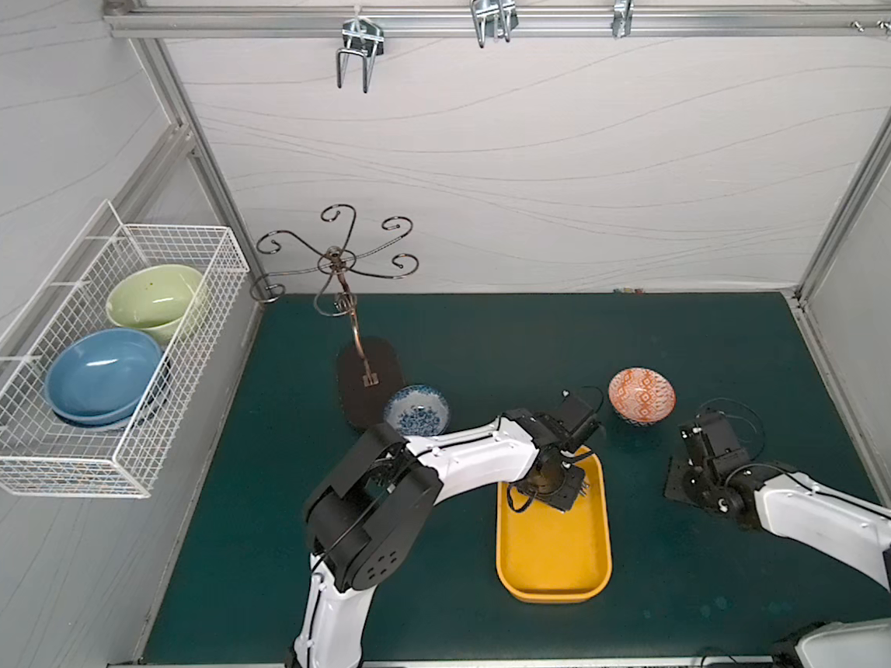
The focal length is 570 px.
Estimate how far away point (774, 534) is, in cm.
63.4
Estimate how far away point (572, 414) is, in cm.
76.5
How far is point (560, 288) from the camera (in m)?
1.259
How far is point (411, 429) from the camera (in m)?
1.011
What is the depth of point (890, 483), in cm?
101.2
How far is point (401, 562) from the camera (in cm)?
53.4
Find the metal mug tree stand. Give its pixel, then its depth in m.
(339, 263), 0.839 m
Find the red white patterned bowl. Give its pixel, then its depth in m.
(642, 394), 1.059 m
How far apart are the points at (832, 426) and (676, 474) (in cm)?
40.7
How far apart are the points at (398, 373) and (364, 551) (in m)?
0.601
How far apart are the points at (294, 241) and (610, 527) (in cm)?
64.0
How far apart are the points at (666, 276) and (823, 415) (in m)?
0.413
